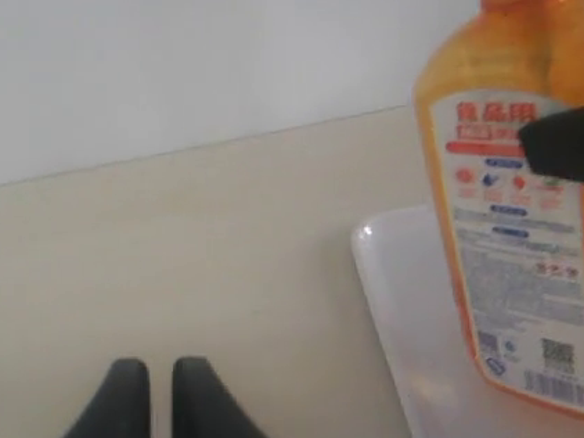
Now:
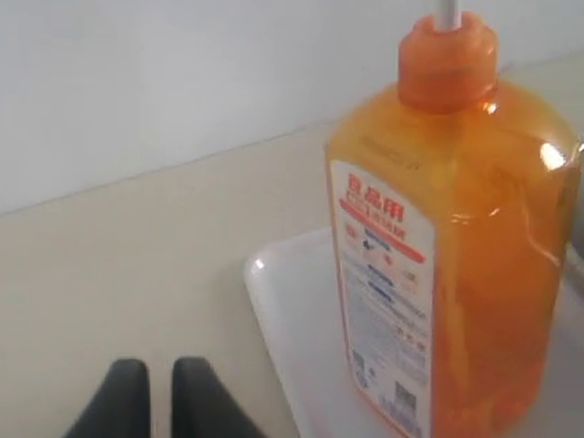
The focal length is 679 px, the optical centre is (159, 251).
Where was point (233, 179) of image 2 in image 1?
[342, 149]
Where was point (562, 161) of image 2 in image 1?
out of view
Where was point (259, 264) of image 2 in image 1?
[367, 230]
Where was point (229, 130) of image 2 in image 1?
[342, 101]
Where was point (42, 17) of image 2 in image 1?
out of view
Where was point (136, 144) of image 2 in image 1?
[248, 108]
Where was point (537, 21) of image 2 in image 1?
out of view
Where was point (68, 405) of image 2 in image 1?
[174, 346]
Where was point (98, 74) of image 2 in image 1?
[223, 35]
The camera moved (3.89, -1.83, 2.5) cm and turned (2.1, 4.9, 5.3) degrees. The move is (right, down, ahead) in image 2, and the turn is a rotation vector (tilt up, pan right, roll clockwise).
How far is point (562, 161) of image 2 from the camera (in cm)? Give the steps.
In image 1: out of view, so can't triangulate
Depth: about 26.6 cm
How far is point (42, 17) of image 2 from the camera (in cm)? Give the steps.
In image 1: out of view, so can't triangulate
Depth: about 54.0 cm
